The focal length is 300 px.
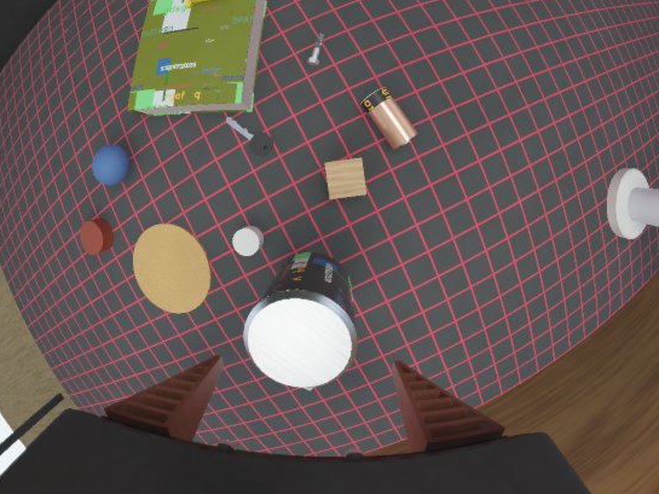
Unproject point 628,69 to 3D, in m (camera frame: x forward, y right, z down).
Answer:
(0.220, 0.417, -0.236)

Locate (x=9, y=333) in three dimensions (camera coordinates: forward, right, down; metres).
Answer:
(1.328, -2.440, 0.718)

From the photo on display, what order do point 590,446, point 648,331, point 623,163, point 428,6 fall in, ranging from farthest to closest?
point 648,331 → point 590,446 → point 623,163 → point 428,6

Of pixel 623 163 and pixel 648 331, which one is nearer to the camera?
pixel 623 163

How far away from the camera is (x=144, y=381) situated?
32.9 cm

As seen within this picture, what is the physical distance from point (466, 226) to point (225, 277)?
0.24m

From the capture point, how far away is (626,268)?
27.9cm

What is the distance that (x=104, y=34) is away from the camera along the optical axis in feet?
0.77

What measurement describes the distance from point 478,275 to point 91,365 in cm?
52.8

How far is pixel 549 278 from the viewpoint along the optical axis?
0.932ft

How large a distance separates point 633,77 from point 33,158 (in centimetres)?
85.3

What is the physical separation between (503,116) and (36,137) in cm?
58.4

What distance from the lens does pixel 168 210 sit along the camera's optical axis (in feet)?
0.92

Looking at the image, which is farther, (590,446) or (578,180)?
(590,446)

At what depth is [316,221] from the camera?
27.8cm

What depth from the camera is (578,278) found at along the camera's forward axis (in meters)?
0.28

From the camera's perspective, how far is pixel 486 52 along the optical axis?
0.775ft
